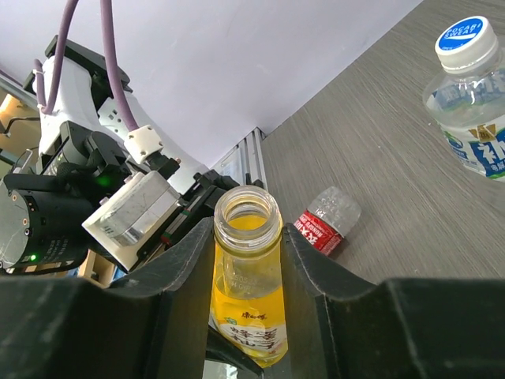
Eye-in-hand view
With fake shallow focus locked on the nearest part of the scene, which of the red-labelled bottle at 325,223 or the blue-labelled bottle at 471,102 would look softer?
the red-labelled bottle
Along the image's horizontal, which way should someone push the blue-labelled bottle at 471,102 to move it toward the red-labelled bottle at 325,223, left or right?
left
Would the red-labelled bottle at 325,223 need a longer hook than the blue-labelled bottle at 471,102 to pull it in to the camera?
yes
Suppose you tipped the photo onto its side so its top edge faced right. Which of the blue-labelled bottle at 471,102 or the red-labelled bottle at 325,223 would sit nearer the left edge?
the red-labelled bottle
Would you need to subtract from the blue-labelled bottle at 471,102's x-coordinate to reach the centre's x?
yes
